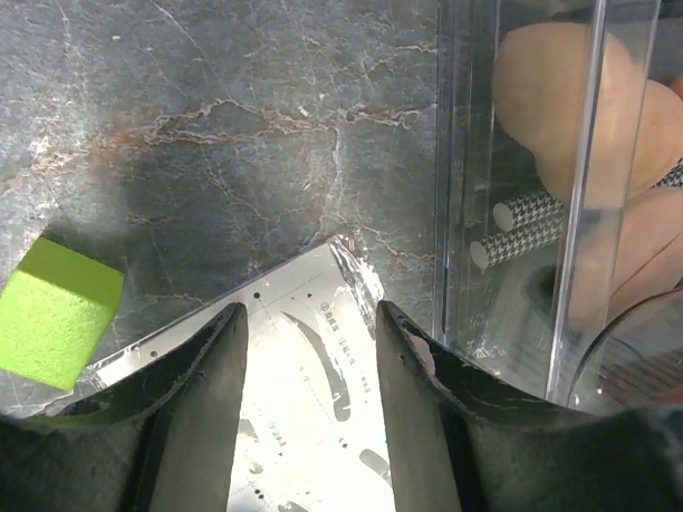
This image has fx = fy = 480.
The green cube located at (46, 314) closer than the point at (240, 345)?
Yes.
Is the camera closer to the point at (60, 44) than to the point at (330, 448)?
Yes.
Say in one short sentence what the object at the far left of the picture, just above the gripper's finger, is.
It is a bright green block.
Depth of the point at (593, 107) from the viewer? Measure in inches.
It's roughly 4.0 inches from the lens.
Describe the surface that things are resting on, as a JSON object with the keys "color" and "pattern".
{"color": "dark grey", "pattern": "stone-like with pale and rusty veins"}
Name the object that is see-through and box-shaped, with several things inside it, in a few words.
A clear plastic container
